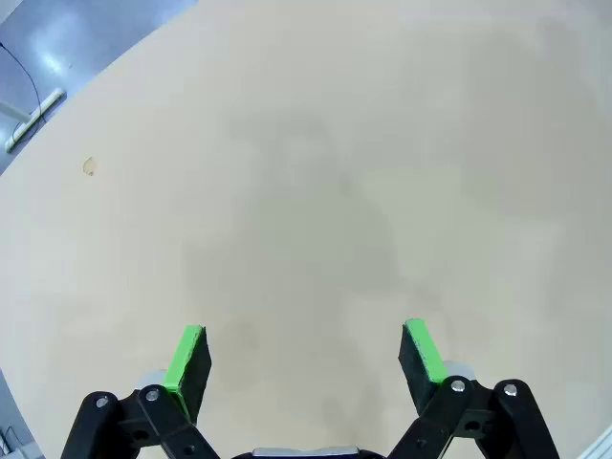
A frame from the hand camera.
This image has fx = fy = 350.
> Please tell me the depth of the point at [546, 182] as seen from the camera. Measure in centimetres. Format: JSON
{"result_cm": 24.1}
> what is distance of the point at [46, 338] to the camera
Measure in centimetres. Format: JSON
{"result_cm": 27.6}
> Not the pixel distance, the real one: how far is the point at [46, 338] from the point at [76, 349] (centimetres)? Format: JSON
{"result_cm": 4.8}
> Under 47 centimetres from the camera, the point at [373, 154]? Format: JSON
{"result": true}
> what depth is the point at [392, 391] at
Measure in centimetres. Format: JSON
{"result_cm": 23.7}
